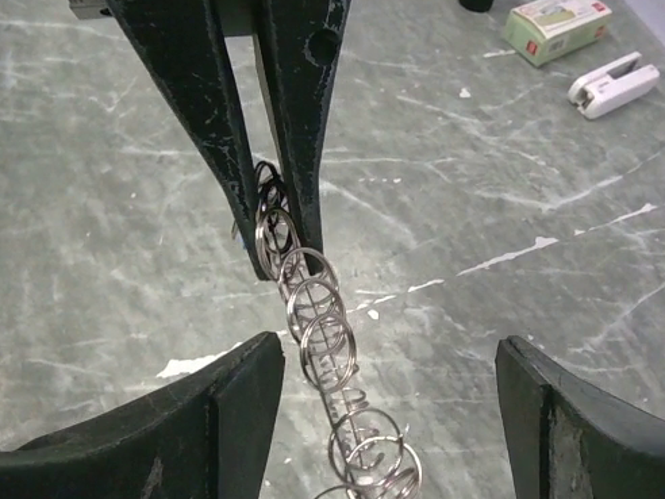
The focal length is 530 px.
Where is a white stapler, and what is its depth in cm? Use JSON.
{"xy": [623, 80], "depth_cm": 53.3}
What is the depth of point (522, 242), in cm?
45.1
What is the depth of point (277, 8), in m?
0.111
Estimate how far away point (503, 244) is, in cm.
44.7
